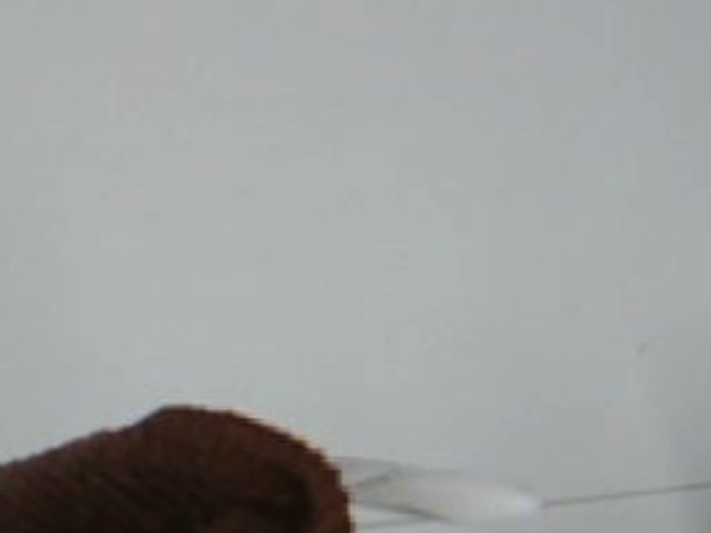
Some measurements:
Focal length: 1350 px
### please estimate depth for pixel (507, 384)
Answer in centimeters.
80

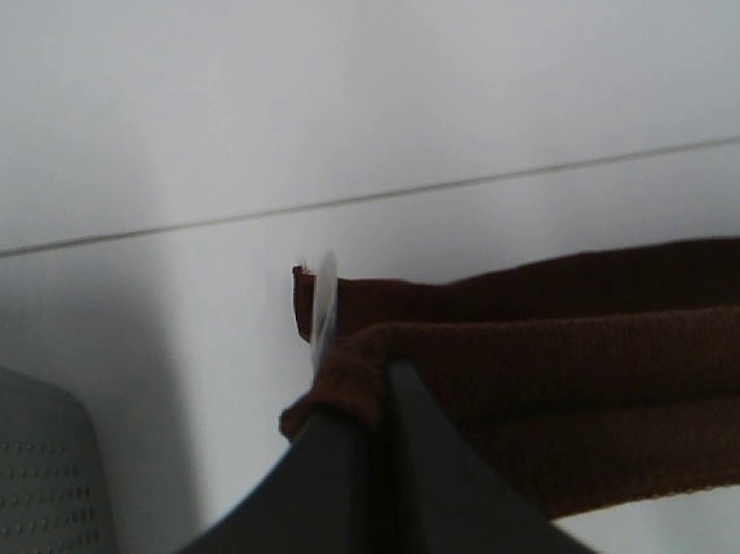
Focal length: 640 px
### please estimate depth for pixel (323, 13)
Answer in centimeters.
44

